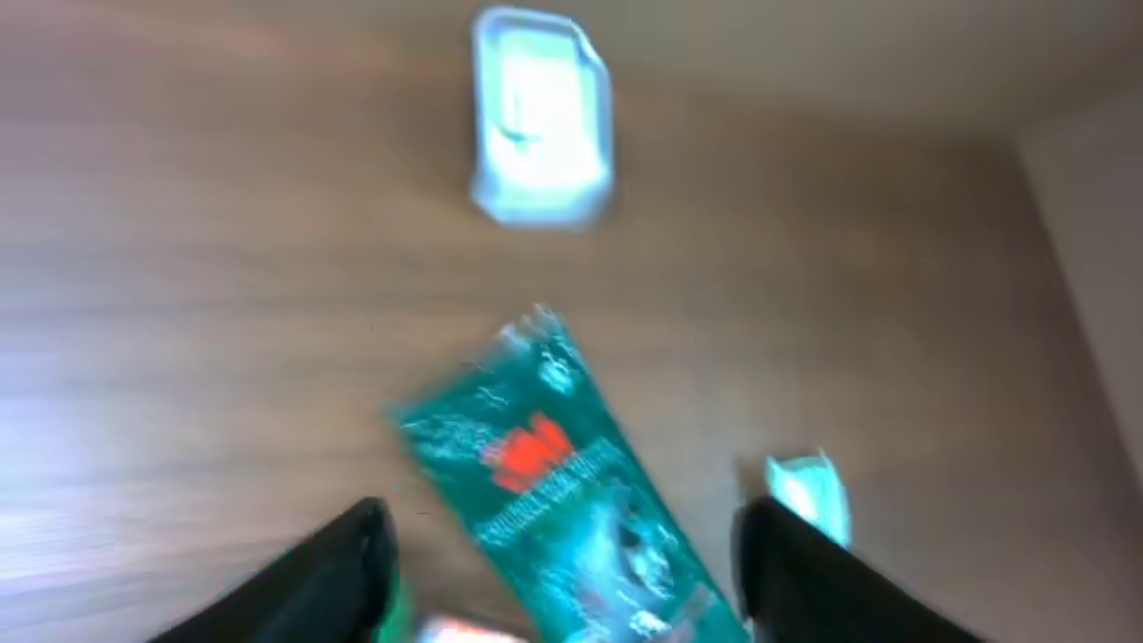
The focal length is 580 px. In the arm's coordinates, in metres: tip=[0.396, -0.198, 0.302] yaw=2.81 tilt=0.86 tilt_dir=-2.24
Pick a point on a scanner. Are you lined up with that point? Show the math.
Scanner: at (542, 116)
Spot straight below the gripper: (396, 526)
Error right in the image: about 0.065 m
Error up in the image: about 0.281 m
Image right, in the arm's axes = (cos(yaw), sin(yaw)) = (cos(2.81), sin(2.81)) = (-0.946, 0.326)
Image up, in the arm's axes = (-sin(yaw), cos(yaw)) = (-0.326, -0.946)
Move = error right * image right + error up * image up = 0.065 * (-0.946, 0.326) + 0.281 * (-0.326, -0.946) = (-0.153, -0.245) m
Goal = tip + move = (0.396, -0.198) + (-0.153, -0.245) = (0.243, -0.443) m
Distance to move = sqrt((-0.153)^2 + (-0.245)^2) = 0.289 m
Lined up (within 0.02 m)? 0.289 >= 0.02, so no
